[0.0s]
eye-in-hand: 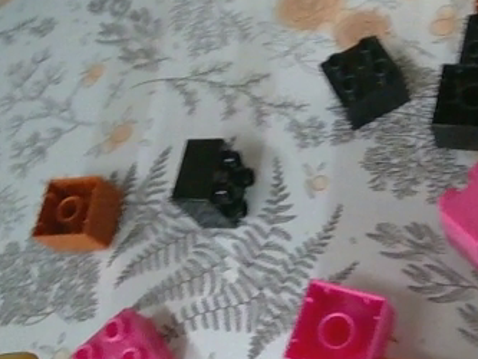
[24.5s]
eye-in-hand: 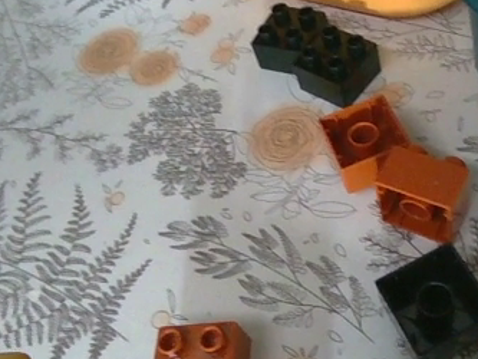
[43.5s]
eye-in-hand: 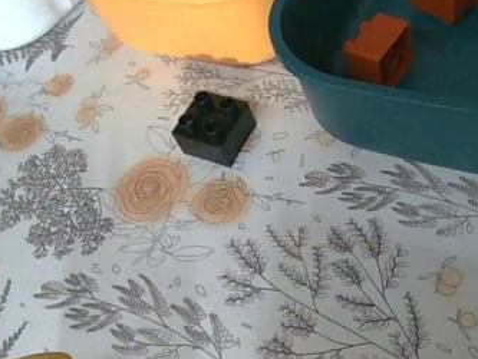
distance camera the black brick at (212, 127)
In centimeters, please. about 29.6 cm
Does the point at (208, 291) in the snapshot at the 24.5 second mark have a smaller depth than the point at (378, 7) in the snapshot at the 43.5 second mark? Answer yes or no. yes
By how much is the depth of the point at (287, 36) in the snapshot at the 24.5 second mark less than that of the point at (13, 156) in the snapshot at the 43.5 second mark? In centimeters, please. 6.5 cm
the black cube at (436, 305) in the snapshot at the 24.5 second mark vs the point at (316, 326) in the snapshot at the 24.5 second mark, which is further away the point at (316, 326) in the snapshot at the 24.5 second mark
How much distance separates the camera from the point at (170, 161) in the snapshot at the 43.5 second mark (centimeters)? about 31.7 cm
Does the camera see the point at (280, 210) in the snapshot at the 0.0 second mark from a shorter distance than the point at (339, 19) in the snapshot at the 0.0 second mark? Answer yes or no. yes
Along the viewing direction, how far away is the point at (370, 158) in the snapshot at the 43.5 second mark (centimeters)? about 28.2 cm
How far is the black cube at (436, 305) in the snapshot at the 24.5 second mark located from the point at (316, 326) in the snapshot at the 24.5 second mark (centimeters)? about 5.2 cm
